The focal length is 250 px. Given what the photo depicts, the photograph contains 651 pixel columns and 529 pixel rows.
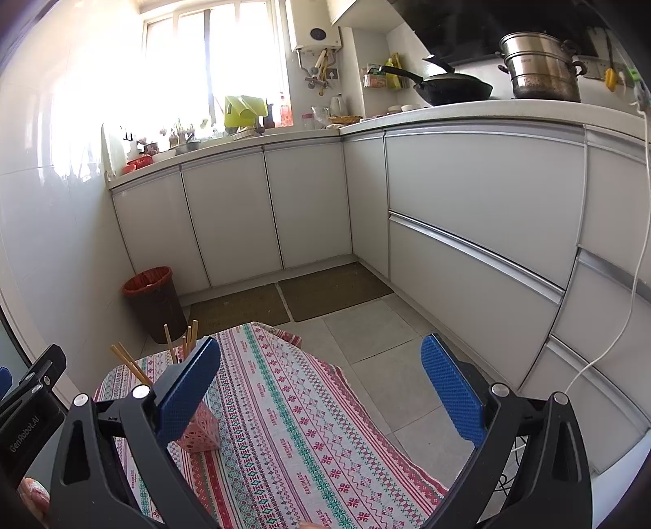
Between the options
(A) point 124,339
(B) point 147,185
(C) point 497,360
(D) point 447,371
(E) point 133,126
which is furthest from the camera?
(E) point 133,126

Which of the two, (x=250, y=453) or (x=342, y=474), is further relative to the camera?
(x=250, y=453)

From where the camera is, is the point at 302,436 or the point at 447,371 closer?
the point at 447,371

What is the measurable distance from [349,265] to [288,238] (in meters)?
0.399

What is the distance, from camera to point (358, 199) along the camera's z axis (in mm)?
1179

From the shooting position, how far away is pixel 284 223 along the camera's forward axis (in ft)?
4.021

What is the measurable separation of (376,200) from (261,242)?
593mm

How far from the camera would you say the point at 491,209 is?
488 millimetres

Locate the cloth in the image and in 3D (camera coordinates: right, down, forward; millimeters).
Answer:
(309, 427), at (-20, 265, 361)

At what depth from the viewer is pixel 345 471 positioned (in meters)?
0.280

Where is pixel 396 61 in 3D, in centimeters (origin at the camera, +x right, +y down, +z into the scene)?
(46.1, -127.9, 109.6)

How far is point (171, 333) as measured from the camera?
0.975m

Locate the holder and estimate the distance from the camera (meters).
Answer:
(202,431), 0.289 meters

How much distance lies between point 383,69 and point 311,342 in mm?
1016

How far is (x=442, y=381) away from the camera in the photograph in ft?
0.286

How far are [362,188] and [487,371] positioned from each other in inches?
35.69

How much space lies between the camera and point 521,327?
0.459 metres

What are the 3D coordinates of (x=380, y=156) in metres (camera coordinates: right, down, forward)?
(0.230, -0.435, 0.887)

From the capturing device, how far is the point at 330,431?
350 millimetres
